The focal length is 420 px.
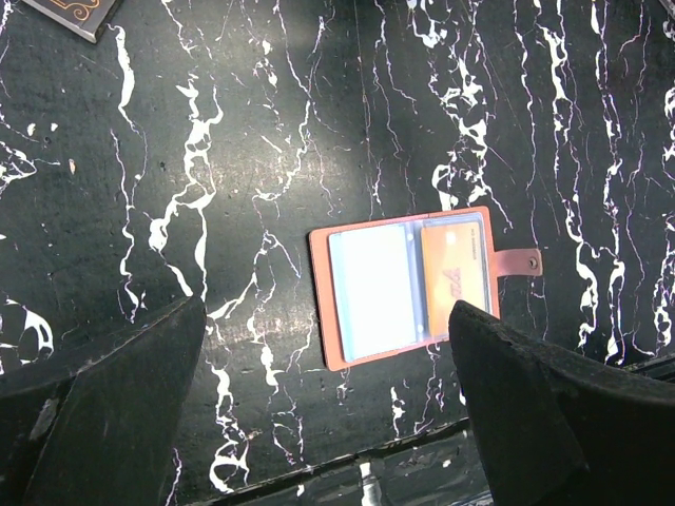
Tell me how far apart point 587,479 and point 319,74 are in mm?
287

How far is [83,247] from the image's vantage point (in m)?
0.252

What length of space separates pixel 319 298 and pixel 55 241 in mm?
171

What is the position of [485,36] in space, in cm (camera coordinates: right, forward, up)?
(13.0, 34.2, 18.4)

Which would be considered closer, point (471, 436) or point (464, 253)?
point (464, 253)

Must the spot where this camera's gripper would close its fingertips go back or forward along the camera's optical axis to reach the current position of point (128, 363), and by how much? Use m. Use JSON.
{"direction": "back", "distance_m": 0.055}

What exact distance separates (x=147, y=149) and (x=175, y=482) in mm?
221

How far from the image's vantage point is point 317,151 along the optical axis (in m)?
0.298

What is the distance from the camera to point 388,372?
12.78 inches

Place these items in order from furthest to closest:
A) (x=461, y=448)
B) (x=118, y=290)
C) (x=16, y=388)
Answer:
1. (x=461, y=448)
2. (x=118, y=290)
3. (x=16, y=388)

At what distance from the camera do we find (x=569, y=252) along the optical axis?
38.2 centimetres

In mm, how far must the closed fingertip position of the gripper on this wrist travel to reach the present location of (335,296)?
151

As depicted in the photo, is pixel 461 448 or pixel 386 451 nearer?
pixel 386 451

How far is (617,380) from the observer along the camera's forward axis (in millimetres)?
77

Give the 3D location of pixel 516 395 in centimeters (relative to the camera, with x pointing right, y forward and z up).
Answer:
(4.3, 9.5, -3.2)

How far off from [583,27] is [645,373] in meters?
0.349

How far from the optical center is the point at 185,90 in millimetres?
267

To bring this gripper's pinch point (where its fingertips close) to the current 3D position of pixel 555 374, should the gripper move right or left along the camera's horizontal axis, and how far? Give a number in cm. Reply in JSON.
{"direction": "right", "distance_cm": 4.6}

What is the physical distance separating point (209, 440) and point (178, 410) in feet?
0.590

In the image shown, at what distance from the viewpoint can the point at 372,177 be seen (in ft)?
1.028

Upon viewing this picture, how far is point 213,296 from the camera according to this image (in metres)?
0.279

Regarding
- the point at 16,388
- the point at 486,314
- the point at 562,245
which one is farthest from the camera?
the point at 562,245

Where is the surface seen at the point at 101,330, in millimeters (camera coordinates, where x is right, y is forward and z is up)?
(-143, 257, -47)

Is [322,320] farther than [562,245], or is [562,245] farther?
[562,245]

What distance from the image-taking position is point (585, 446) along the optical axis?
2.71 inches

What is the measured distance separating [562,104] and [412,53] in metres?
0.158

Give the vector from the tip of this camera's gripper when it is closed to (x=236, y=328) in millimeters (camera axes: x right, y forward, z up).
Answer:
(-62, 135, -31)
